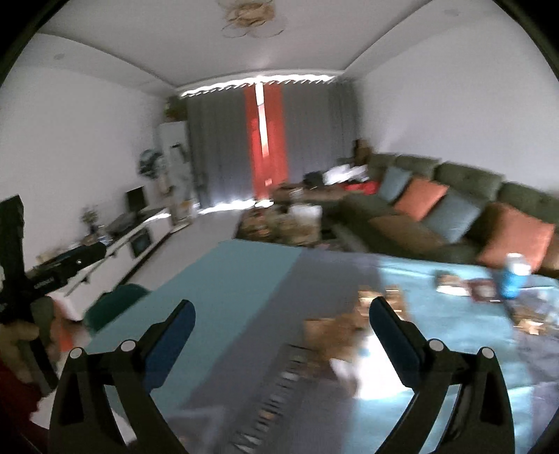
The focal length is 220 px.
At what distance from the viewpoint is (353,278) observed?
0.355 metres

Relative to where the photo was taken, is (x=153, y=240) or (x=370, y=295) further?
(x=153, y=240)

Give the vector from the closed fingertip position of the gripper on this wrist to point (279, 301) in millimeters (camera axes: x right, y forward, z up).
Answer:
(-5, 195, -54)

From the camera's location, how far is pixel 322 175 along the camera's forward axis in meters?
3.005

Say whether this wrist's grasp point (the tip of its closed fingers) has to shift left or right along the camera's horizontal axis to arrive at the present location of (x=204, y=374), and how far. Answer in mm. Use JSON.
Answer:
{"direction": "left", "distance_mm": 91}

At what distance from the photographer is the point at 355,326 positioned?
21.9cm

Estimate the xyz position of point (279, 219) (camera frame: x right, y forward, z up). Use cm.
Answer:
(-1.4, 133.3, 14.4)

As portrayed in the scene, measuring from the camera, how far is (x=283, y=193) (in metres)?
2.505

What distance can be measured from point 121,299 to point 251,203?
356.0 cm

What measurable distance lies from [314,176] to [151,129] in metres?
2.759

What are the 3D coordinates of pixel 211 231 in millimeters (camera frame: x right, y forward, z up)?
(-980, 2865, 160)

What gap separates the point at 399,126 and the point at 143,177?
3.678m

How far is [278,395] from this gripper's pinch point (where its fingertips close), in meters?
0.131

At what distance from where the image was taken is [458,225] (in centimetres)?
107.6

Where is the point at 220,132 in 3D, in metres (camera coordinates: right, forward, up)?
(-1.076, 3.306, 1.933)

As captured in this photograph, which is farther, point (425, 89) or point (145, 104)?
point (145, 104)

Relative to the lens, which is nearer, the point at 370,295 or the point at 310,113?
the point at 370,295

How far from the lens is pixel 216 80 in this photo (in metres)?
2.716

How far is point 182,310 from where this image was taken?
8.5cm

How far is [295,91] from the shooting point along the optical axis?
307.3 cm

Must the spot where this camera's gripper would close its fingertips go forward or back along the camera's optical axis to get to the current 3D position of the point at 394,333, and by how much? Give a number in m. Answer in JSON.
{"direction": "back", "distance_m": 0.056}

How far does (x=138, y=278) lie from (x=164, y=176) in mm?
1762

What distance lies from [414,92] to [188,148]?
11.633 ft

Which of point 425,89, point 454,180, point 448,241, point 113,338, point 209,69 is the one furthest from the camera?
point 209,69

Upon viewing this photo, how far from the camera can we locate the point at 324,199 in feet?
7.550

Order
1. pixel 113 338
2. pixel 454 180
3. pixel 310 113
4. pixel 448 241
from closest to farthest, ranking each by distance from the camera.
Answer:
pixel 113 338 → pixel 448 241 → pixel 454 180 → pixel 310 113

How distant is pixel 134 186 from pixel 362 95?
3977 mm
